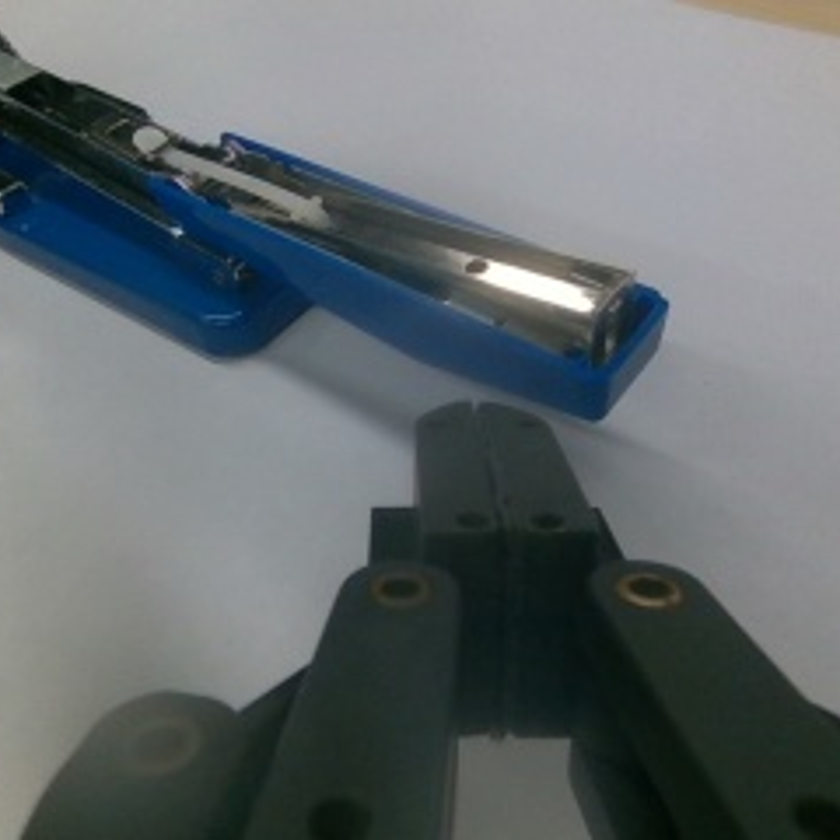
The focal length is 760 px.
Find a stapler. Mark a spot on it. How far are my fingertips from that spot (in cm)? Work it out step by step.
Where the fingertips would meet: at (468, 477), depth: about 11.2 cm
Stapler: at (222, 236), depth: about 16.6 cm
Ahead = object depth - fingertip depth = 16.6 - 11.2 = 5.4 cm
Right of the fingertips: about -4.9 cm
Down from the fingertips: about -4.9 cm
Total distance = sqrt(ahead^2 + right^2 + down^2) = sqrt(5.4^2 + (-4.9)^2 + (-4.9)^2) = 8.8 cm
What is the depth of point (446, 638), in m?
0.062
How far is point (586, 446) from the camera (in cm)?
15.3
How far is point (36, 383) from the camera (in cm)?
17.6
